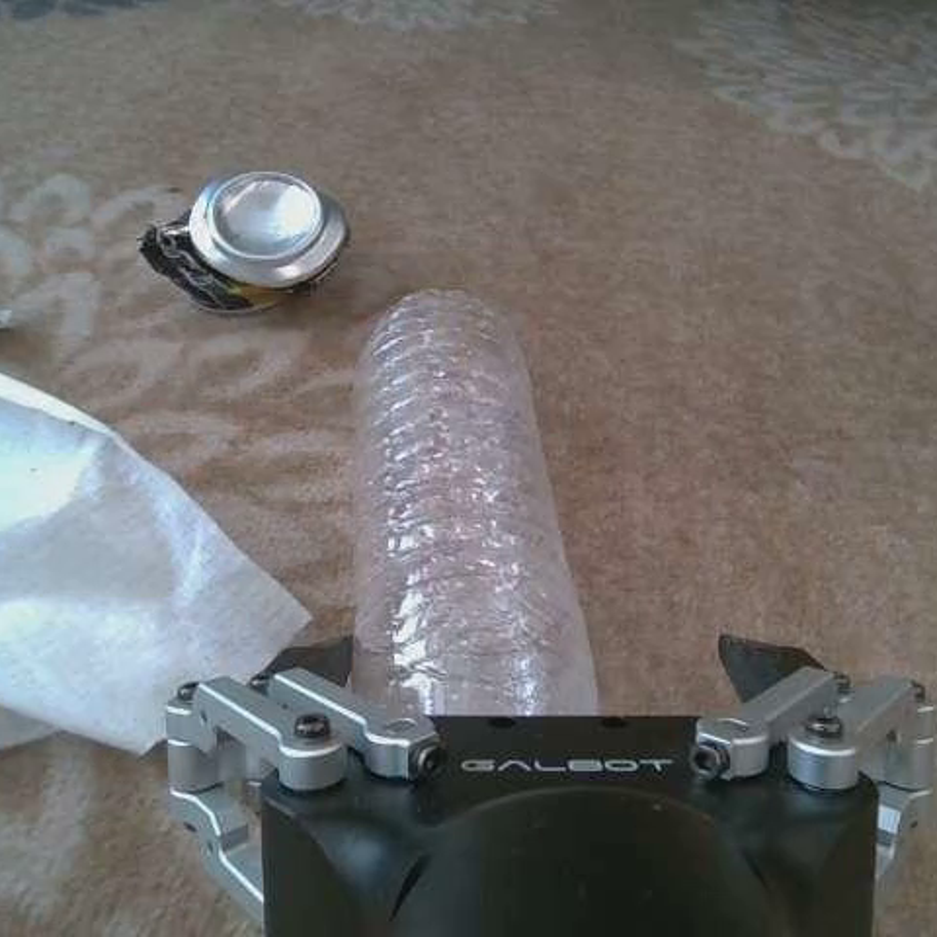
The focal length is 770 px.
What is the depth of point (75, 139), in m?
0.434
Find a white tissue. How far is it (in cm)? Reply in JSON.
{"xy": [63, 586], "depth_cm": 22.2}
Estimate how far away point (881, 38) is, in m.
0.719
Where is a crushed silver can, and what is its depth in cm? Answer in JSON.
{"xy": [262, 235], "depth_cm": 32.5}
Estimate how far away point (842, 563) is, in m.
0.283
